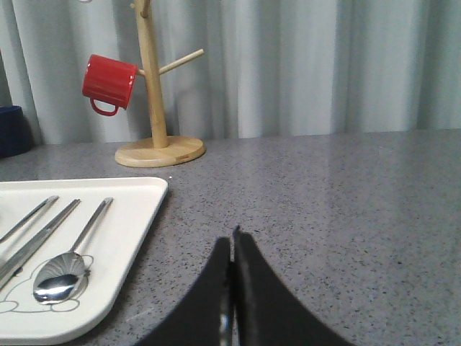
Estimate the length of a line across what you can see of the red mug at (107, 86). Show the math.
True size ≈ 6.7 cm
Opposite edges: (84, 80), (130, 92)
Size in the image = sqrt((130 - 84)^2 + (92 - 80)^2) = 48 px
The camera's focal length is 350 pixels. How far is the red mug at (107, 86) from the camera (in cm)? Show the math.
Distance from the camera = focal length * true size / size in the image = 350 * 6.7 / 48 = 48.9 cm
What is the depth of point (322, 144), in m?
0.616
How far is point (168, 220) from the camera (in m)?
0.380
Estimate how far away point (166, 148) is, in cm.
59.3
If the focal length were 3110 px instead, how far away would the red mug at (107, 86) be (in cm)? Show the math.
Distance from the camera = focal length * true size / size in the image = 3110 * 6.7 / 48 = 434.1 cm
